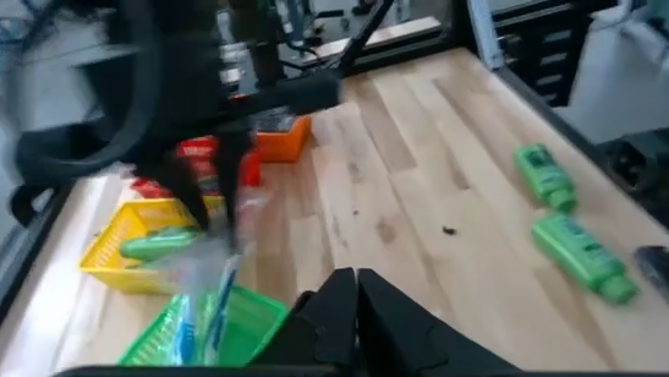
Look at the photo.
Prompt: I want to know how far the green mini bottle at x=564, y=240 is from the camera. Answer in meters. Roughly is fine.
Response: 0.37m

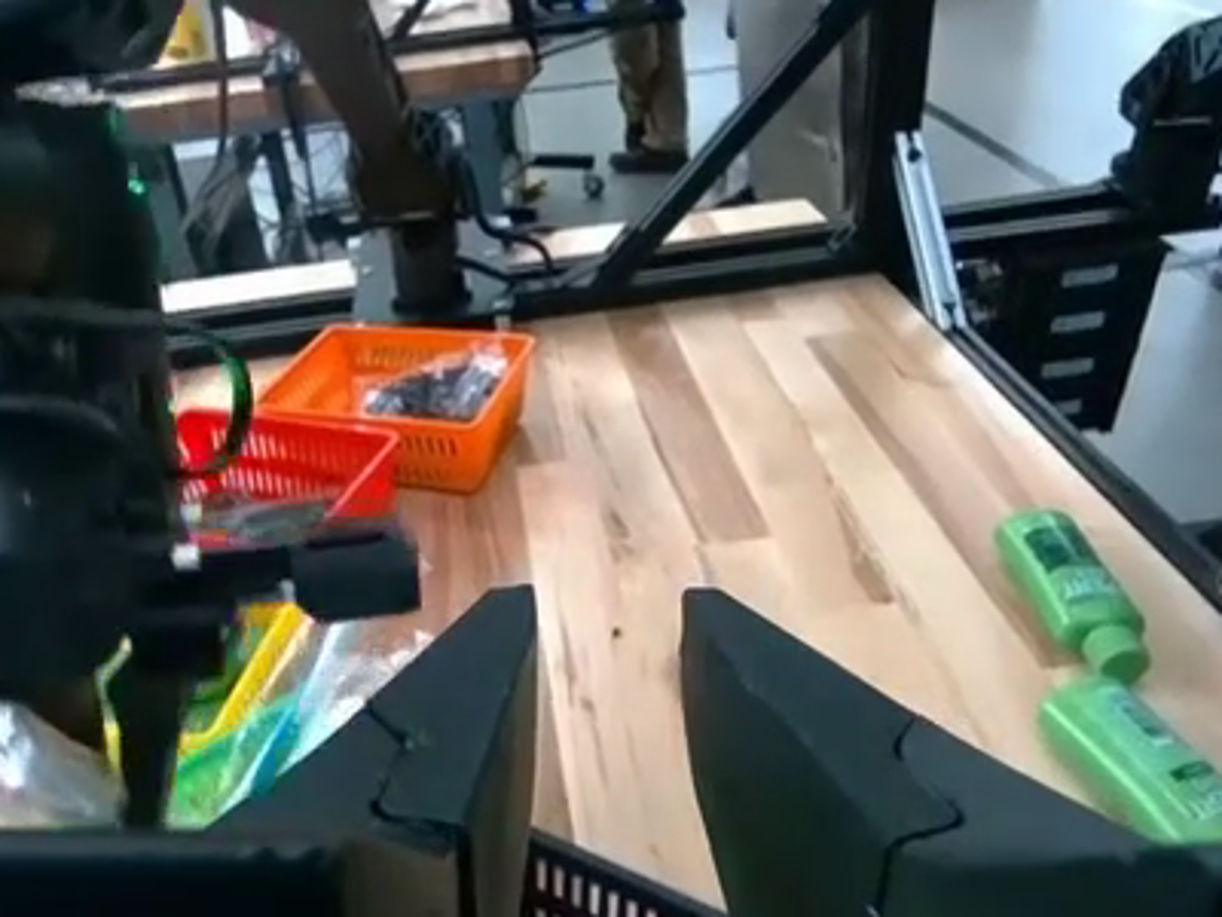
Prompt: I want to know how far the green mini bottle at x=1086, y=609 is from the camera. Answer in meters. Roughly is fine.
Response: 0.45m

